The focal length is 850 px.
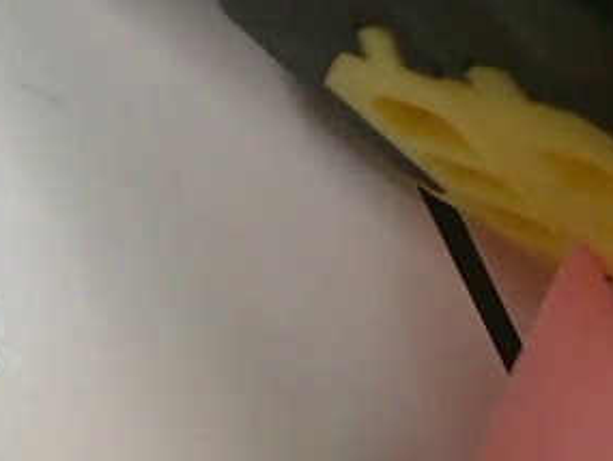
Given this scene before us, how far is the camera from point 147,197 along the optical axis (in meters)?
0.101

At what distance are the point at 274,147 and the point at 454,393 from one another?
0.038 meters

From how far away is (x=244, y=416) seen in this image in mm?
98

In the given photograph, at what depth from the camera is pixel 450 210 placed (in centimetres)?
11.2

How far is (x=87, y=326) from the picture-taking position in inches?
3.75

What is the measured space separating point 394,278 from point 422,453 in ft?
0.073

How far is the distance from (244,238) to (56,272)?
0.069ft

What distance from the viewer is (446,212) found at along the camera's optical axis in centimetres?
11.2

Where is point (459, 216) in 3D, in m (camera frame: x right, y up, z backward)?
(0.020, 0.002, -0.112)

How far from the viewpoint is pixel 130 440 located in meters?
0.093

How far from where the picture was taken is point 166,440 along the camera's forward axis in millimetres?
94

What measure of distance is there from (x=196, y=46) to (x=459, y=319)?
0.154 feet

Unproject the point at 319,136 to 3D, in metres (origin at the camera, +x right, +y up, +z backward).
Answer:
(0.002, 0.012, -0.110)

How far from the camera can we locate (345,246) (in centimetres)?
10.7

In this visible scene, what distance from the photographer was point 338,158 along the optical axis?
0.109 meters

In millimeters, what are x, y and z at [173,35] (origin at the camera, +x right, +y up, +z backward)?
(-16, 23, -107)

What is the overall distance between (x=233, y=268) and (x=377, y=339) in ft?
0.064
